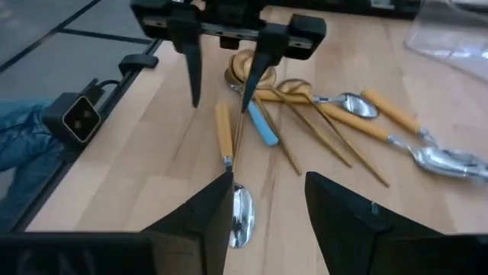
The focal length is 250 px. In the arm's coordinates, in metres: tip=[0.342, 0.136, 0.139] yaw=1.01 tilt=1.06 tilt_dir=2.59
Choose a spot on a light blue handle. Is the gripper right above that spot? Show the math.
Light blue handle: pixel (270, 138)
Where the gripper would land: (260, 264)
Gap right in the picture ≈ 0.017 m
Gap up in the picture ≈ 0.138 m
Picture right, in the arm's axes = (cos(yaw), sin(yaw)) = (cos(1.01), sin(1.01)) = (0.532, 0.847)
Picture up, in the arm's axes = (-sin(yaw), cos(yaw)) = (-0.847, 0.532)
Move = gap right * picture right + gap up * picture up = 0.017 * (0.532, 0.847) + 0.138 * (-0.847, 0.532) = (-0.108, 0.088) m
New position = tip + move = (0.342, 0.136) + (-0.108, 0.088) = (0.234, 0.224) m
Distance to move = sqrt((-0.108)^2 + 0.088^2) = 0.139 m
Lined up (within 0.02 m)? 0.139 >= 0.02, so no
